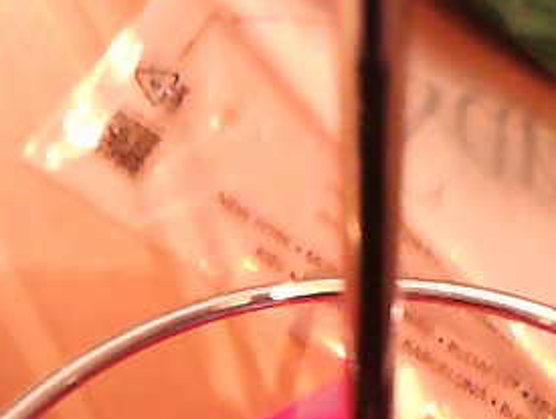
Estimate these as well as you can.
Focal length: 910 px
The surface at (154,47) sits 228 mm from the camera.
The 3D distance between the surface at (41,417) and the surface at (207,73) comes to 90 mm.
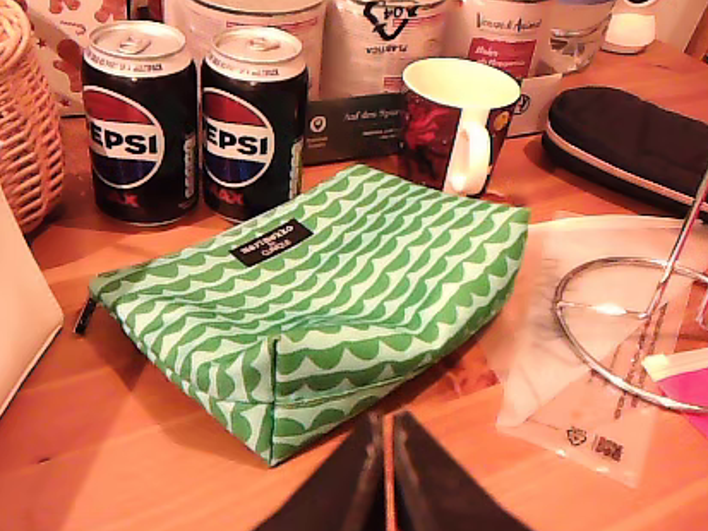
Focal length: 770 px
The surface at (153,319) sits 367 mm from the camera.
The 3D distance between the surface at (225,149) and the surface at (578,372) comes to 243 mm.
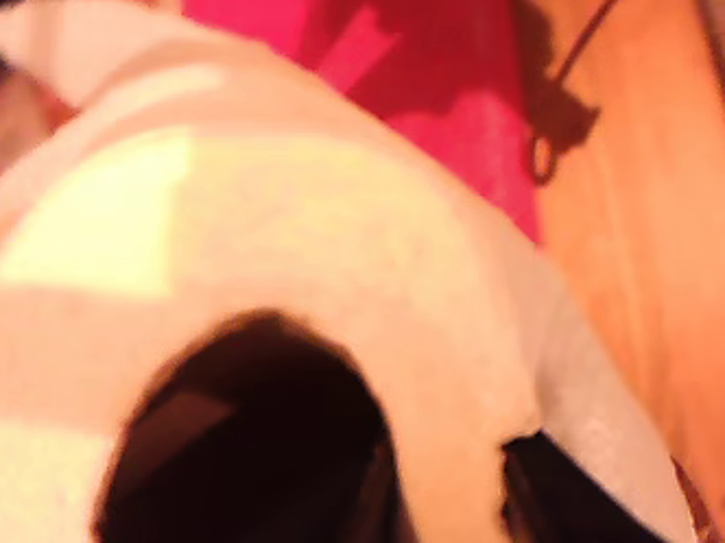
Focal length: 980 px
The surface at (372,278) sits 114 mm from the camera.
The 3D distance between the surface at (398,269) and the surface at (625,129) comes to 280 mm.
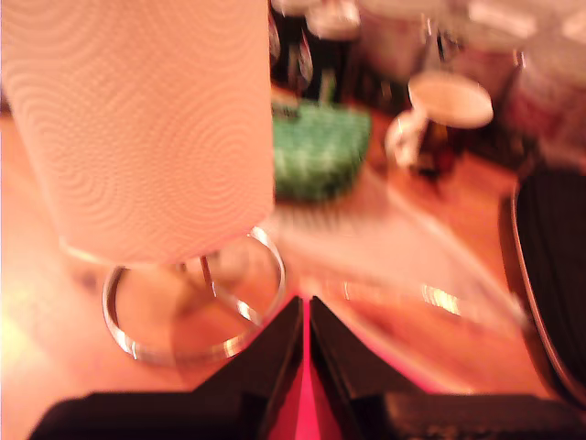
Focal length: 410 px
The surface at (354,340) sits 100 mm from the camera.
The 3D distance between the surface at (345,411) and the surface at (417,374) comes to 238 mm.
